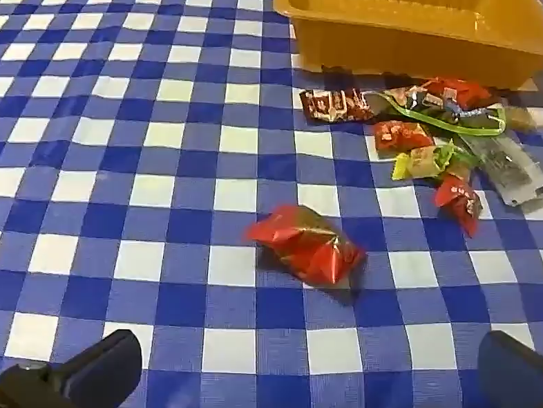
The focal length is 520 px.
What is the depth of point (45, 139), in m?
0.344
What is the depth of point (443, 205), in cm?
33.1
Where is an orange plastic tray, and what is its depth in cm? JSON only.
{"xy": [360, 19], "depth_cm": 38.9}
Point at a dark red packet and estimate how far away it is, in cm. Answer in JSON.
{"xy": [302, 238], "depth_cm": 28.3}
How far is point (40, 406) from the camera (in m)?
0.074
